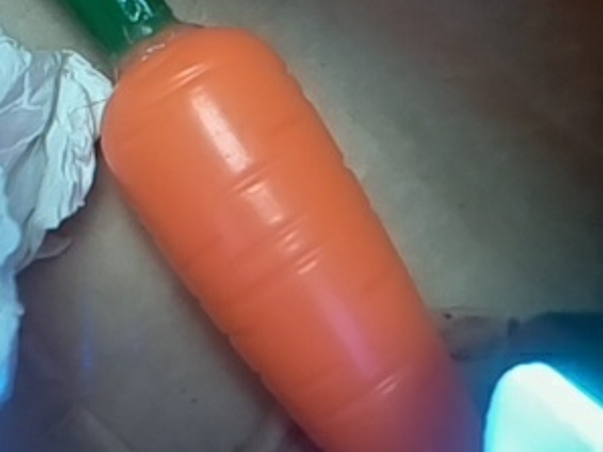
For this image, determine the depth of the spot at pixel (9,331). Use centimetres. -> approximately 6.8 centimetres
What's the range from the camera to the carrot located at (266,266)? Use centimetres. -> approximately 8.6 centimetres
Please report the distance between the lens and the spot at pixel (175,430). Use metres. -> approximately 0.108 metres
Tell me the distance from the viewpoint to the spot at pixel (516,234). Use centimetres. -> approximately 11.2 centimetres
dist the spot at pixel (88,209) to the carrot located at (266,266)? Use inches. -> approximately 1.4 inches
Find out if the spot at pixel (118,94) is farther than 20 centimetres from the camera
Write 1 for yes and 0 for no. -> 0
